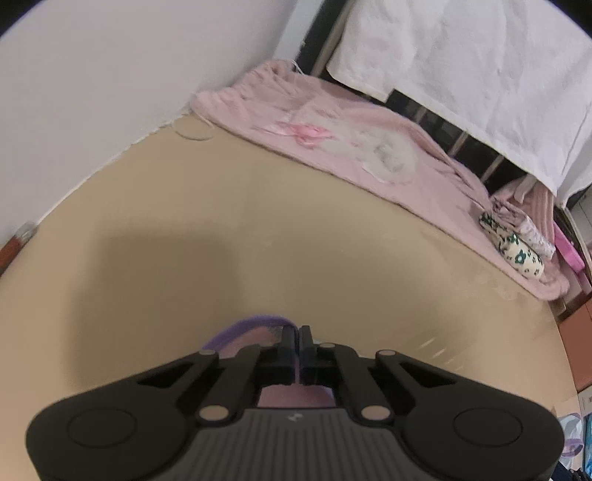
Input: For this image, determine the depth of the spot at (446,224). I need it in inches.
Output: 14.8 inches
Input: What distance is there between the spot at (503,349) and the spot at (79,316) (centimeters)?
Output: 43.1 centimeters
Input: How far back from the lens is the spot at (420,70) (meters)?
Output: 0.422 meters
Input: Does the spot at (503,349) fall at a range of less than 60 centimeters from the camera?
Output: yes
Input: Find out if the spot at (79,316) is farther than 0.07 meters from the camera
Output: yes
